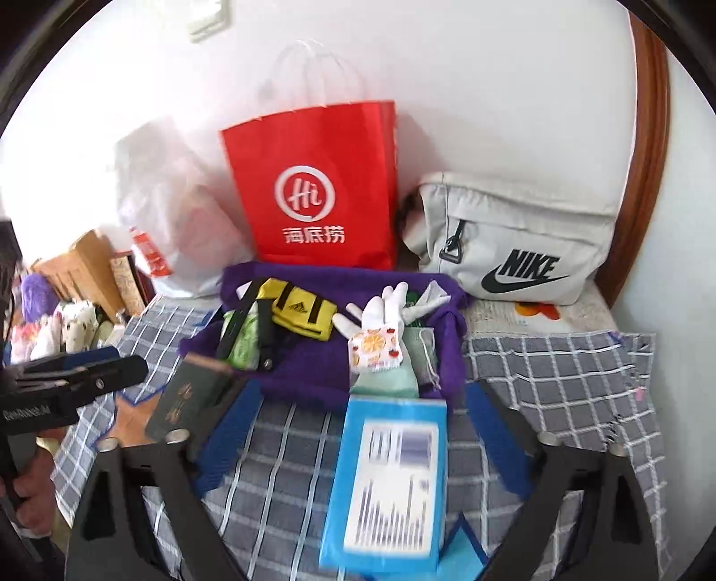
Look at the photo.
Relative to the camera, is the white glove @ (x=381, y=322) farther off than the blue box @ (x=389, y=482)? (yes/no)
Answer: yes
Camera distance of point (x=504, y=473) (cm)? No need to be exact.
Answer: Somewhere near 7 cm.
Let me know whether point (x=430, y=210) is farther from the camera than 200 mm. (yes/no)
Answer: yes
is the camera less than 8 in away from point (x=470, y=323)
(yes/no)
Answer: no
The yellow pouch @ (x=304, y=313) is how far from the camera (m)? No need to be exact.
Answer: 0.36 m.
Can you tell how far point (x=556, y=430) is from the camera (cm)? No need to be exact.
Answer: The depth is 23 cm.
